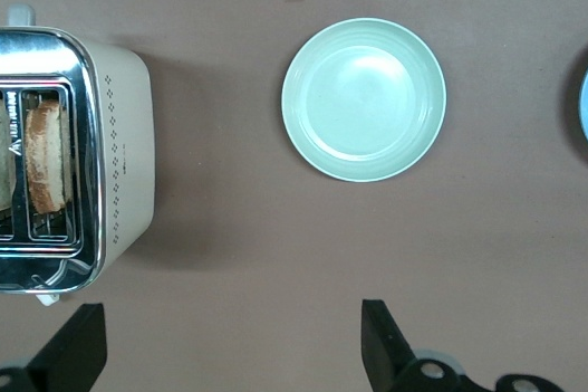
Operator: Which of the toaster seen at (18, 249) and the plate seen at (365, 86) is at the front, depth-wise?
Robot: the toaster
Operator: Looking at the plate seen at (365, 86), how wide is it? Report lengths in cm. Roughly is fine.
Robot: 20 centimeters
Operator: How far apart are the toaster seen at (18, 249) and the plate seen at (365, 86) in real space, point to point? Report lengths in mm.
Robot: 420 millimeters
